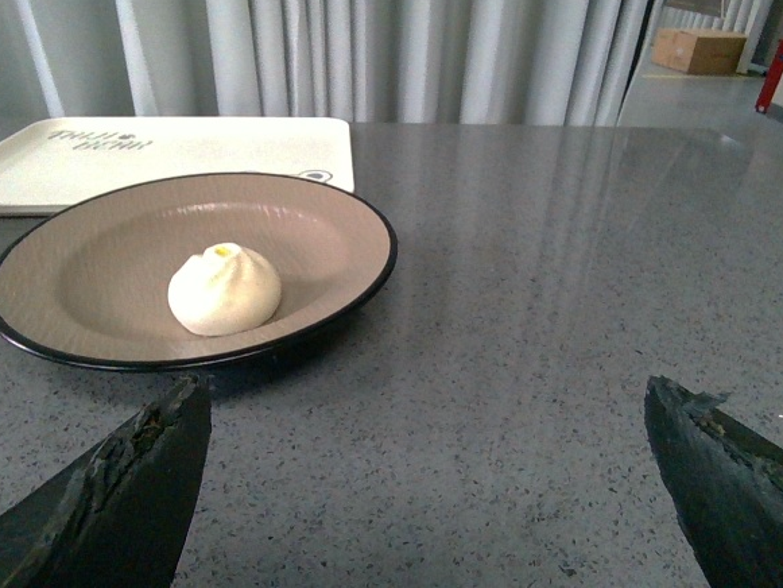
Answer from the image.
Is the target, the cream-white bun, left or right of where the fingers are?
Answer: left
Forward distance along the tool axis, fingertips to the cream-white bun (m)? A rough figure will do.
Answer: around 0.14m
